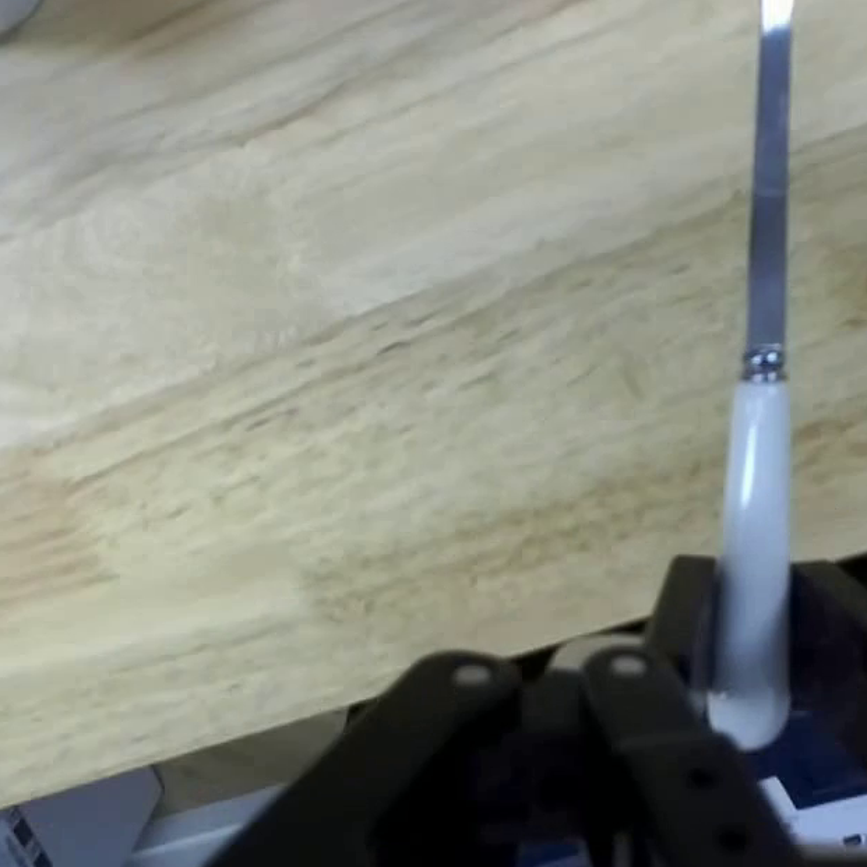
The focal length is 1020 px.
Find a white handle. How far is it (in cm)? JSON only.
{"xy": [750, 688], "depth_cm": 12.4}
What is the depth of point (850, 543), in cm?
30.9
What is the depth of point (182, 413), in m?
0.296
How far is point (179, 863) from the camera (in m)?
1.222
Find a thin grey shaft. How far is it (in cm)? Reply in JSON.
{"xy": [768, 349], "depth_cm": 16.6}
